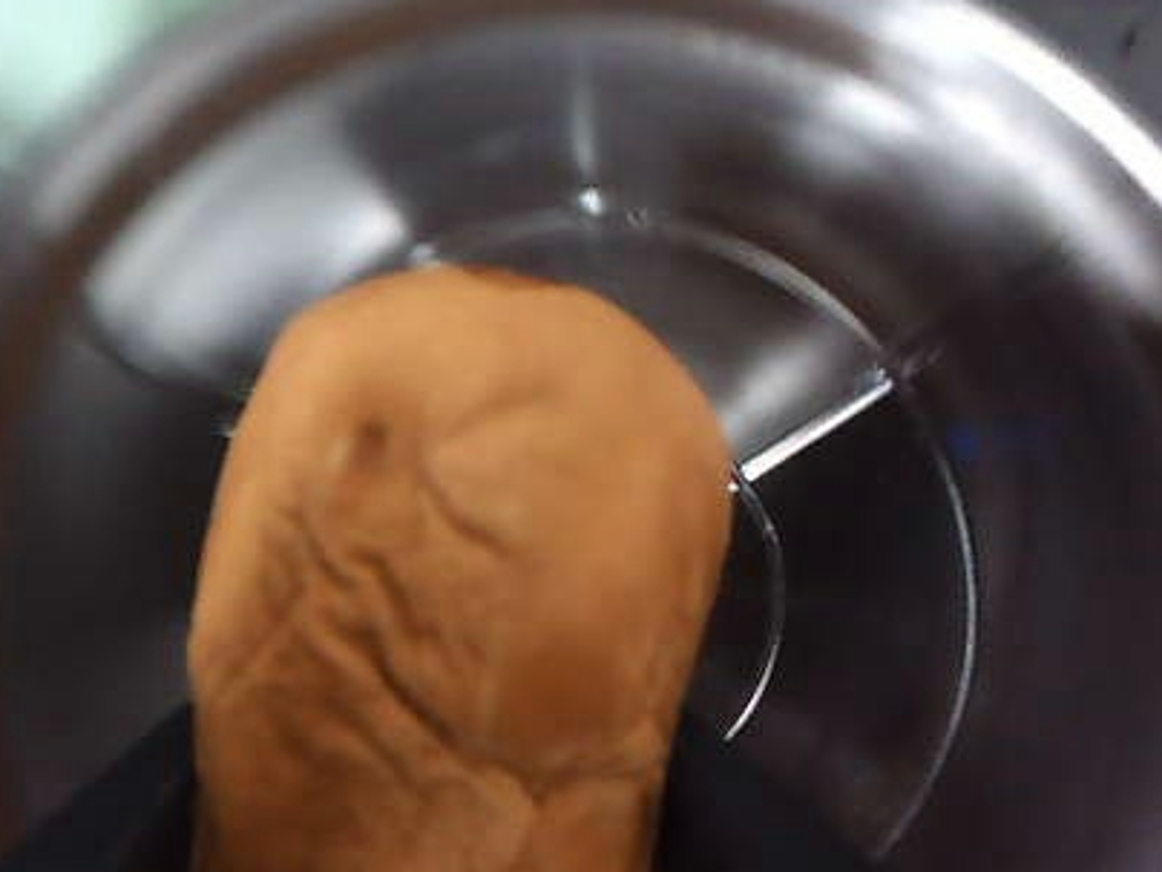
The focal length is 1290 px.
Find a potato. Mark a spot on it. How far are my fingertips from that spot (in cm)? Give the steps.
Where the fingertips would meet: pixel (427, 744), depth ≈ 12.3 cm
Potato: pixel (447, 697), depth ≈ 10.3 cm
Ahead = object depth - fingertip depth = 10.3 - 12.3 = -2.0 cm
Right of the fingertips ≈ 0.1 cm
Down from the fingertips ≈ -0.9 cm
Straight-line distance = √(ahead² + right² + down²) = √((-2.0)² + 0.1² + (-0.9)²) = 2.2 cm
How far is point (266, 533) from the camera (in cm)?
10.5
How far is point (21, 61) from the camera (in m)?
0.203
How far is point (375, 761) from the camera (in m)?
0.104
